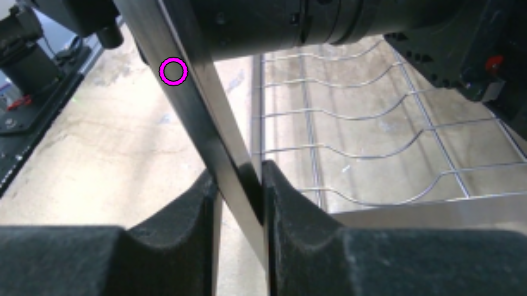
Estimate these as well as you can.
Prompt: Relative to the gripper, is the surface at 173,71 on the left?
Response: yes

